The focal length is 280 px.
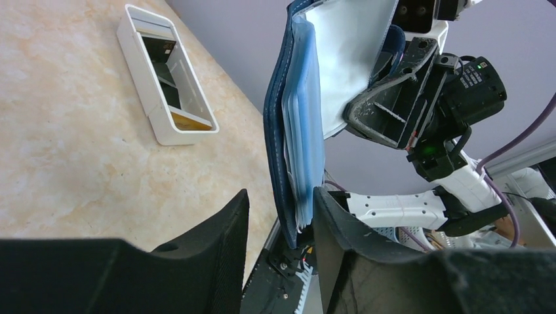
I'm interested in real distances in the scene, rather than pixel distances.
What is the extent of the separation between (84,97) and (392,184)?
77.2 cm

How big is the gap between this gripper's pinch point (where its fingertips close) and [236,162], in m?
0.466

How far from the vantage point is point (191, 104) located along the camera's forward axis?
0.545 m

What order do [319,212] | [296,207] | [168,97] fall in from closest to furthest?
[319,212]
[296,207]
[168,97]

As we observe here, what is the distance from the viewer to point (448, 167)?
1.194 feet

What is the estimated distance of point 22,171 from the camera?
1.065 feet

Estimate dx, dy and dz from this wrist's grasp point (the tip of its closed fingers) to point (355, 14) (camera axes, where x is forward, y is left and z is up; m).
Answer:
(0.013, -0.042, 0.101)

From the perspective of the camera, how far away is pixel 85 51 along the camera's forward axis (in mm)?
464

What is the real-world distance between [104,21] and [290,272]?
59.3 centimetres

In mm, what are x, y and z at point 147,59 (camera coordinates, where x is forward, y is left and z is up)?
(467, 225, 163)

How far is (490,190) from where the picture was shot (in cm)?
46.7

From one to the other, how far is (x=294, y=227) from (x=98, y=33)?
0.552m

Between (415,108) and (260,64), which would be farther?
(260,64)

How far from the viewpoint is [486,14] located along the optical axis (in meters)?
0.548

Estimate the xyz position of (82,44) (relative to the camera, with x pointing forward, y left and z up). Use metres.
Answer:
(0.466, 0.332, 0.188)

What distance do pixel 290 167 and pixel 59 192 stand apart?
349 mm

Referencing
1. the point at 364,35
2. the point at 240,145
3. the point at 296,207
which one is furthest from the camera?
the point at 240,145

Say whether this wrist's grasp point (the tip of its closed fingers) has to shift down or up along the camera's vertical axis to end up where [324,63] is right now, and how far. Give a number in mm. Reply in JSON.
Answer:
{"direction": "up", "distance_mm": 75}

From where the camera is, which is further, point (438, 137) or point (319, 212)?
point (438, 137)

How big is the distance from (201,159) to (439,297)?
0.534 metres

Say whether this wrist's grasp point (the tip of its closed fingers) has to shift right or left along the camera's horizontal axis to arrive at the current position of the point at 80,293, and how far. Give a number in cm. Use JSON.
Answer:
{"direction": "left", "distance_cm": 2.2}

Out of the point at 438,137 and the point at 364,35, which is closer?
the point at 364,35

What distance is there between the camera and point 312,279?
0.238 feet

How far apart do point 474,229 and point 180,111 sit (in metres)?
0.567

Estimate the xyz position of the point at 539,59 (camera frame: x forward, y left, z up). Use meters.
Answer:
(0.556, -0.511, 0.193)

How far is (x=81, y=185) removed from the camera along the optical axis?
36.3 cm

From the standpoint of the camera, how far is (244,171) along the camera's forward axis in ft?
2.004
